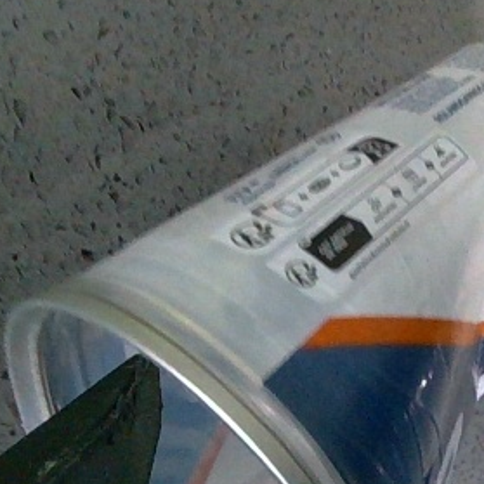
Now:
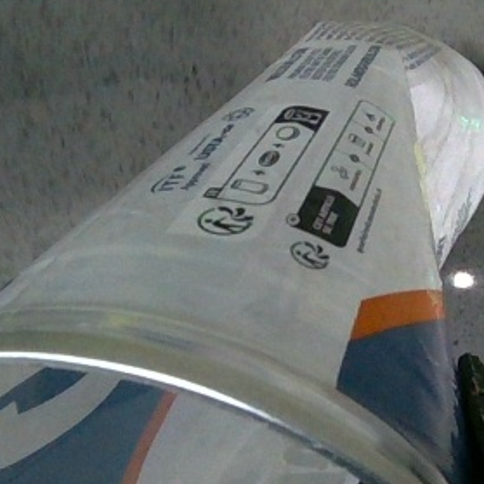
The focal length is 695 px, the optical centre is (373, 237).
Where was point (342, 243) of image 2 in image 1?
moved
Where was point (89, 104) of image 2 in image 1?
[287, 120]
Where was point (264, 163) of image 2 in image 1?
moved
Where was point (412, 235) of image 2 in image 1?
moved
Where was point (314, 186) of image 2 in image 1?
moved
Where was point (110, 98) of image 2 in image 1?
[308, 112]
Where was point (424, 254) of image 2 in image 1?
moved
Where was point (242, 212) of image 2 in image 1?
moved
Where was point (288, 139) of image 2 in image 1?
moved
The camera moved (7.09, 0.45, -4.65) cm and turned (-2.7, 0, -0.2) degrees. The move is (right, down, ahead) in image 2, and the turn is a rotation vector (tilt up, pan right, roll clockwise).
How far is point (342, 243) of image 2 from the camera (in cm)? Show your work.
Same point in image 1: it moved, so can't triangulate
Depth ≈ 8.7 cm
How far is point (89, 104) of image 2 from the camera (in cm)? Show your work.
Same point in image 1: (287, 120)
Lens distortion: small
Corrected for the turn = (287, 120) rotated by (2.7, 0, 0.2) degrees = (287, 86)
Parallax in x = 287 - 89 = 198 px
Pixels from centre = 287 - 373 = -86 px
Depth = (focal length × move right - pixels from centre × move ahead) / parallax = (695 × 7.09 - (-86) × (-4.65)) / 198 = (4927.55 - 399.9) / 198 = 4527.65 / 198 = 22.9 cm
